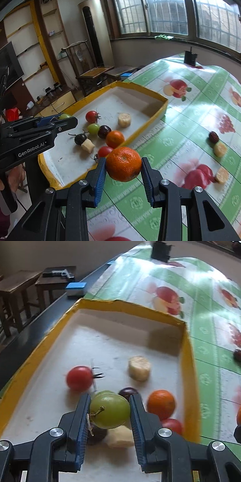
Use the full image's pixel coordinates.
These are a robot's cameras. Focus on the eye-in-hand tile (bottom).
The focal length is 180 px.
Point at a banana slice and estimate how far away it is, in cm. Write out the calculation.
Pixel: (139, 368)
Edges: (139, 355), (139, 381)
Apparent span = 381 − 355 = 26 px
Real span ≈ 3.5 cm
Distance from the camera = focal length × real span / apparent span = 180 × 3.5 / 26 = 24.2 cm
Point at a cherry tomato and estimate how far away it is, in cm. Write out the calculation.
Pixel: (78, 378)
Edges: (69, 388), (92, 368)
Apparent span = √((92 − 69)² + (388 − 368)²) = 30 px
Real span ≈ 3.6 cm
Distance from the camera = focal length × real span / apparent span = 180 × 3.6 / 30 = 21.6 cm
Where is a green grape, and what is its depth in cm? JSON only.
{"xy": [108, 410], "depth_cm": 10.6}
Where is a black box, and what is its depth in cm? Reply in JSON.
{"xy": [159, 249], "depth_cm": 44.9}
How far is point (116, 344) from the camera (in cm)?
27.3
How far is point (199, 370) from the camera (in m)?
0.260
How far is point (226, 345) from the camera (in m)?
0.309
